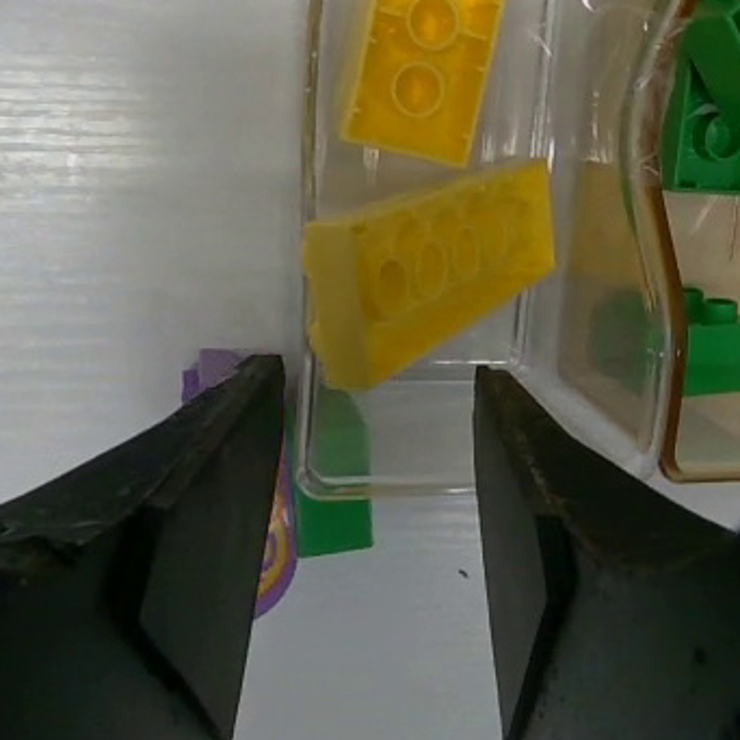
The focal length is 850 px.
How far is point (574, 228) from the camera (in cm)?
23.5
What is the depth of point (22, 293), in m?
0.210
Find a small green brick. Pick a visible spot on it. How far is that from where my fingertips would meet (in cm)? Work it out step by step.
Where the fingertips would meet: pixel (372, 382), depth ≈ 14.9 cm
Small green brick: pixel (721, 338), depth ≈ 22.1 cm
Forward = object depth − fingertip depth = 22.1 − 14.9 = 7.2 cm
Right of the fingertips ≈ 8.8 cm
Down from the fingertips ≈ -0.3 cm
Total distance = √(forward² + right² + down²) = √(7.2² + 8.8² + (-0.3)²) = 11.4 cm
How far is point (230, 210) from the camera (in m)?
0.219
